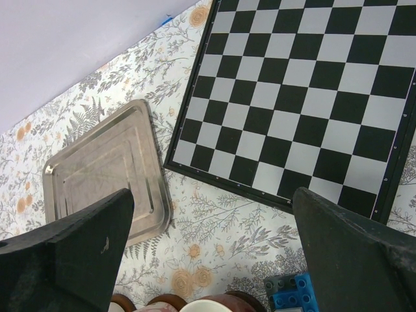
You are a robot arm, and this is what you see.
(1) distance from camera to the tray at (105, 163)? No need to be exact. Say it as you would aloud.
Solution: twenty-two inches
(2) For the log: distance between the chessboard at (313, 85) and the tray at (105, 163)? No need to be exact. Say it as you would aloud.
Solution: sixteen inches
(3) distance camera the chessboard at (313, 85)
No need to be exact. Say it as you would aloud.
Solution: fourteen inches
(4) Find the depth of pixel (77, 139). No need to be exact. Say it as you would aloud.
Solution: twenty-five inches
(5) how far away is pixel (254, 267) from the camera in this shot
No need to be exact. Say it as you would aloud.
Solution: fifteen inches
